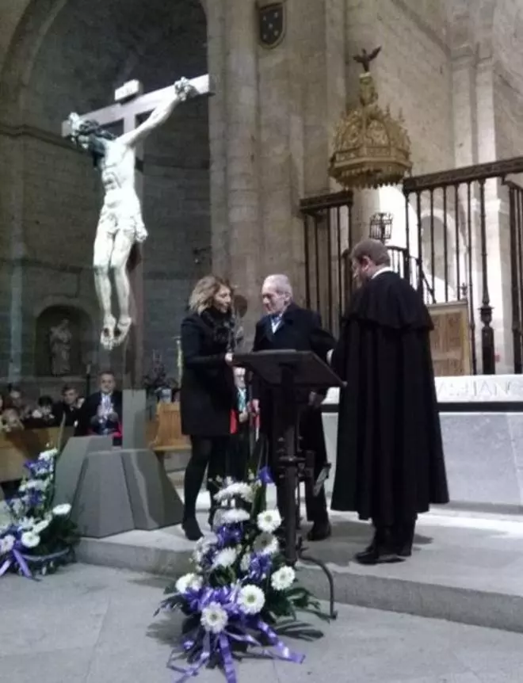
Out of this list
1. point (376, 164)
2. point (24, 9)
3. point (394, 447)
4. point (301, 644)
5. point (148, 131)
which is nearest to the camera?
point (301, 644)

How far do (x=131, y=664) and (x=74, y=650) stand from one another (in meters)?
0.32

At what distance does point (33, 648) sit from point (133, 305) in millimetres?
2788

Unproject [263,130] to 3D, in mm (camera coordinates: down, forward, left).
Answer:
(-2710, 9625, -25)

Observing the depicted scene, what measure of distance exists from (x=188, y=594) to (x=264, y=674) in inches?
17.5

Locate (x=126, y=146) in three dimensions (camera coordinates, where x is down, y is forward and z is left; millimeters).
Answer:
(-1401, 5402, 973)

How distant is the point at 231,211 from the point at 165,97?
3.99 metres

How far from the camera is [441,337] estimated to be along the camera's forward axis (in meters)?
7.86

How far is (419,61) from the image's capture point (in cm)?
1391

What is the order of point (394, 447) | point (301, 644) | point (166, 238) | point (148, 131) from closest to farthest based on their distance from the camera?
point (301, 644) < point (394, 447) < point (148, 131) < point (166, 238)

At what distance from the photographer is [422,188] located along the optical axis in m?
7.88

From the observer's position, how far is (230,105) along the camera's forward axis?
9516 millimetres

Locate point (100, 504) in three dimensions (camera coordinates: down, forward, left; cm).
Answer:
(101, 466, 100)

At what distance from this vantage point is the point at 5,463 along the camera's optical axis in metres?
7.57

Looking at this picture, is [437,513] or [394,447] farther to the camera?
[437,513]

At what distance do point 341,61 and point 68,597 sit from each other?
27.5 feet

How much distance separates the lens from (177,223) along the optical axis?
1686 centimetres

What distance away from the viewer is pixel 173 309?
53.7 ft

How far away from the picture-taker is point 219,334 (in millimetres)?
4312

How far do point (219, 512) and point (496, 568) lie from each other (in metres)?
1.32

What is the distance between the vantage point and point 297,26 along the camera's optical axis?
32.1 ft

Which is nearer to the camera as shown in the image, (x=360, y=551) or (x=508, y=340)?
(x=360, y=551)

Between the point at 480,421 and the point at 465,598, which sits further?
the point at 480,421
